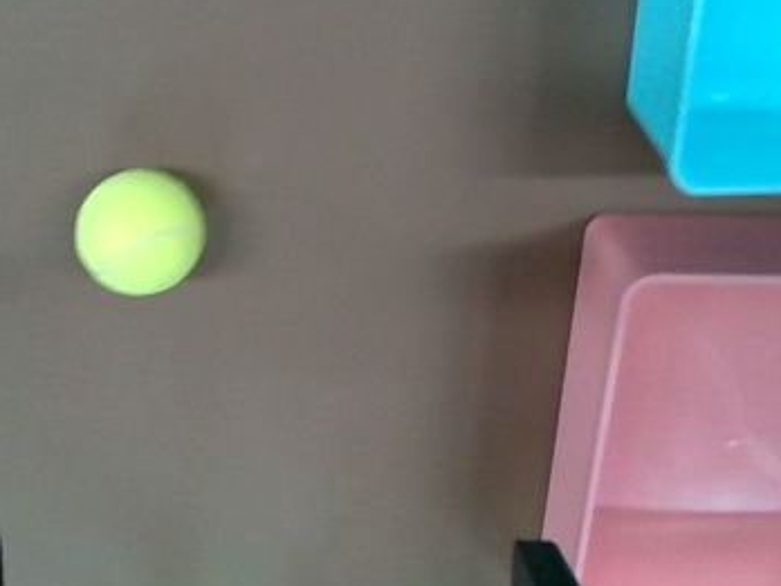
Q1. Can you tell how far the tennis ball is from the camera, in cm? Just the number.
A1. 44.2

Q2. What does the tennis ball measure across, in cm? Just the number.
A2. 6.7

